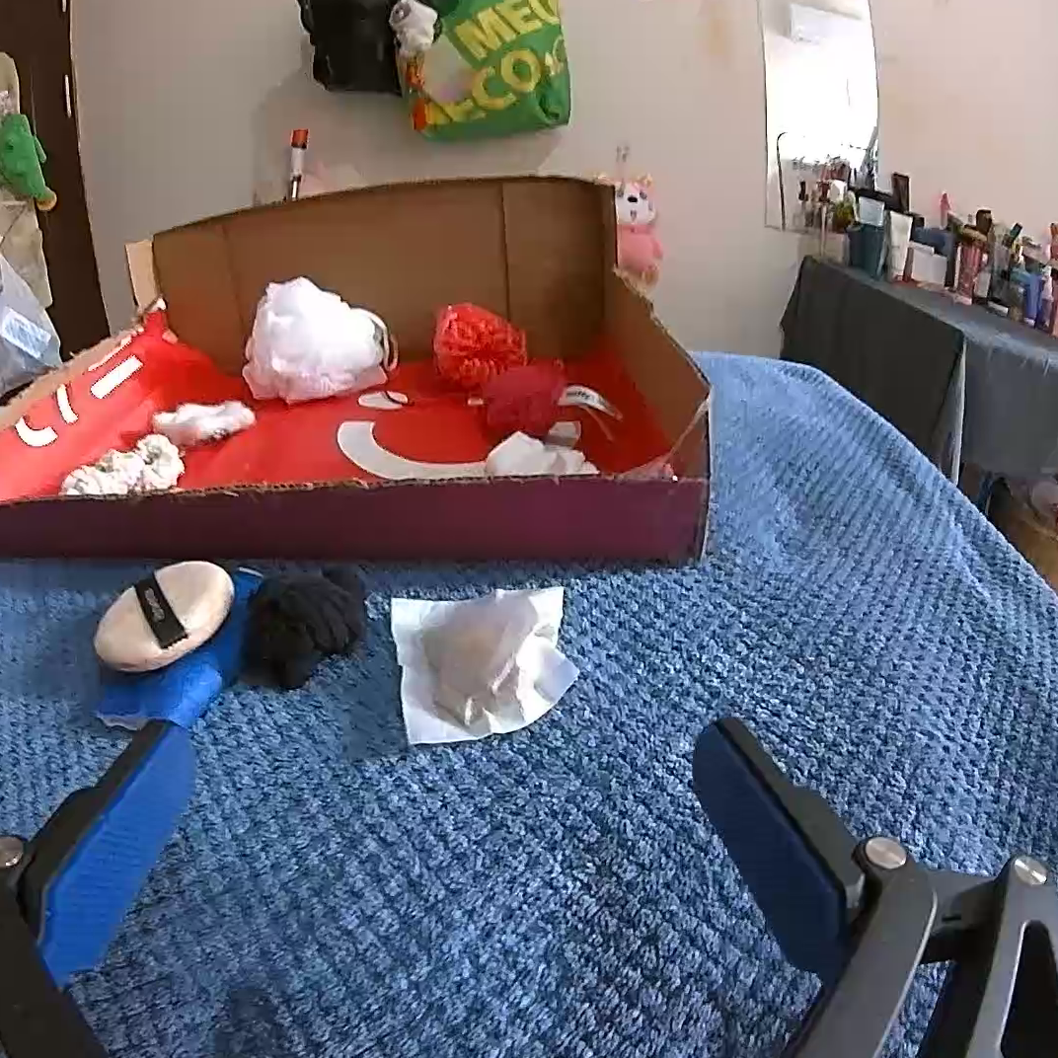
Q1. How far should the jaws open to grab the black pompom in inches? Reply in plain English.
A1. It's about 1.5in across.

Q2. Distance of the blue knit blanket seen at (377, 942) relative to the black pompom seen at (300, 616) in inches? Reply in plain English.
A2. Around 3.8in.

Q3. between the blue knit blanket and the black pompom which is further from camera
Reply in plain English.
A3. The more distant is the black pompom.

